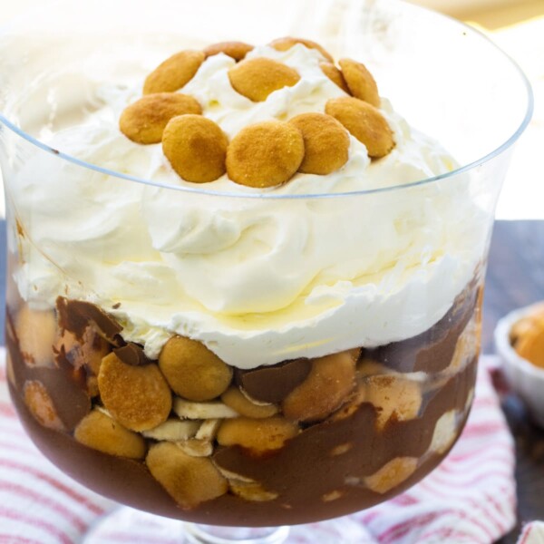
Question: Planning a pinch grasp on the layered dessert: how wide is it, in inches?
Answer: 7.8 inches.

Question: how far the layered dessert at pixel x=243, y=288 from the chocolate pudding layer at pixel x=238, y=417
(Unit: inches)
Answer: 2.0 inches.

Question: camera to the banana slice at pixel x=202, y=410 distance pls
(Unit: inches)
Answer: 23.6 inches.

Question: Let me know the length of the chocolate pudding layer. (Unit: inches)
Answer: 7.1 inches.

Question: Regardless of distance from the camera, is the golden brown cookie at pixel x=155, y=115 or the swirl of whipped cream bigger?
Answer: The swirl of whipped cream.

